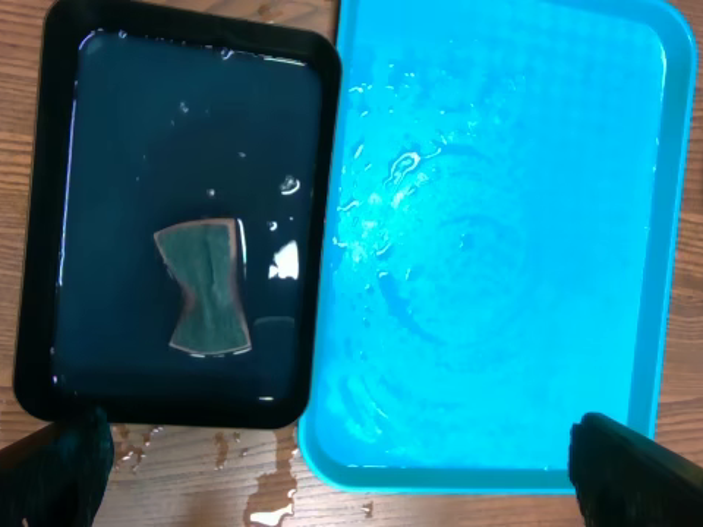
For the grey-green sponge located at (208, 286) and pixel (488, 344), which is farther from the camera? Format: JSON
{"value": "pixel (488, 344)"}
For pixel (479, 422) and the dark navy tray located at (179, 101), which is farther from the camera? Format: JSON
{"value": "pixel (479, 422)"}
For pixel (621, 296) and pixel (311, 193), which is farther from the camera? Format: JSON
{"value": "pixel (621, 296)"}
